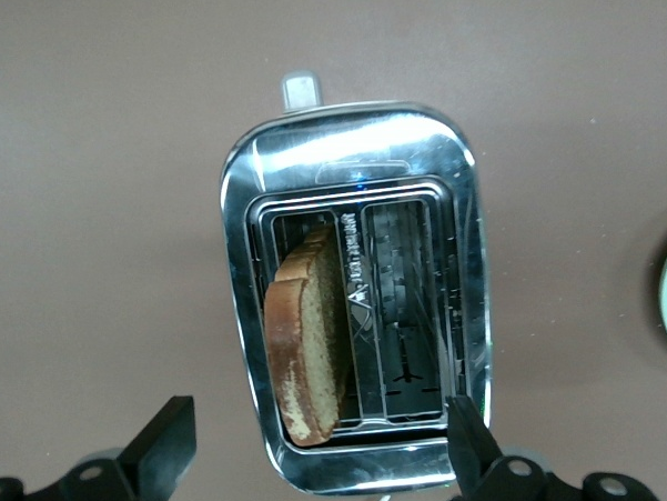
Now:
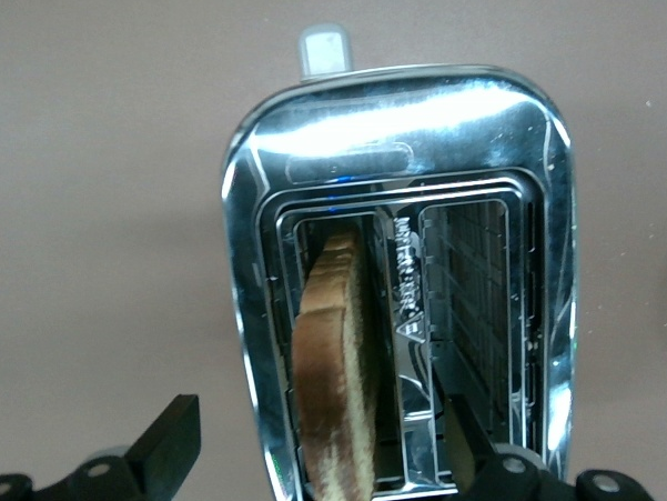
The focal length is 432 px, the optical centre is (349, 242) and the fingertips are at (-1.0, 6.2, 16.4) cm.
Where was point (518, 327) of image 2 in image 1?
[442, 297]
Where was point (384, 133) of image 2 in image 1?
[333, 153]
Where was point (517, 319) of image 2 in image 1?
[440, 290]
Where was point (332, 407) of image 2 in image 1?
[290, 344]
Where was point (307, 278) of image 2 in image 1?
[284, 259]
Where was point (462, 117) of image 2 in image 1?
[388, 139]
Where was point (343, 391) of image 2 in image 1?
[298, 333]
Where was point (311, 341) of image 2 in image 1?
[277, 299]
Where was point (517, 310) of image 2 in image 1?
[440, 283]
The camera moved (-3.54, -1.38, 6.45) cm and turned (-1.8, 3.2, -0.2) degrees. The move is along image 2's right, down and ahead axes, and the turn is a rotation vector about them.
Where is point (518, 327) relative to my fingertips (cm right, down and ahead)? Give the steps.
Same point in image 1: (442, 297)
Lens distortion: small
Corrected for the turn = (442, 297) rotated by (1.8, -3.2, 0.2) degrees = (417, 283)
Parallax in x = 417 − 518 = -101 px
Pixels from centre = 417 − 349 = 68 px
Depth = (focal length × move right − pixels from centre × move ahead) / parallax = (432 × (-3.54) − 68 × 6.45) / (-101) = (-1529.28 − 438.6) / (-101) = -1967.88 / (-101) = 19.5 cm
Right of the camera = (x − centre x) × depth / focal length = (518 − 349) × 19.5 / 432 = 7.6 cm
Down from the camera = (y − centre y) × depth / focal length = (327 − 242) × 19.5 / 432 = 3.8 cm
From the fingertips = (right, down, depth) − fingertips = (7.6, 3.8, 19.5) − (-1.0, 6.2, 16.4) = (8.6, -2.4, 3.1) cm
Between the fingers? no
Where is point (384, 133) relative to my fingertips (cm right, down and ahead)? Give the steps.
Same point in image 1: (333, 153)
Lens distortion: small
Corrected for the turn = (333, 153) rotated by (1.8, -3.2, 0.2) degrees = (309, 138)
Parallax in x = 309 − 384 = -75 px
Pixels from centre = 309 − 349 = -40 px
Depth = (focal length × move right − pixels from centre × move ahead) / parallax = (432 × (-3.54) − (-40) × 6.45) / (-75) = (-1529.28 − (-258)) / (-75) = -1271.28 / (-75) = 17.0 cm
Right of the camera = (x − centre x) × depth / focal length = (384 − 349) × 17.0 / 432 = 1.4 cm
Down from the camera = (y − centre y) × depth / focal length = (133 − 242) × 17.0 / 432 = -4.3 cm
From the fingertips = (right, down, depth) − fingertips = (1.4, -4.3, 17.0) − (-1.0, 6.2, 16.4) = (2.4, -10.5, 0.6) cm
Between the fingers? no
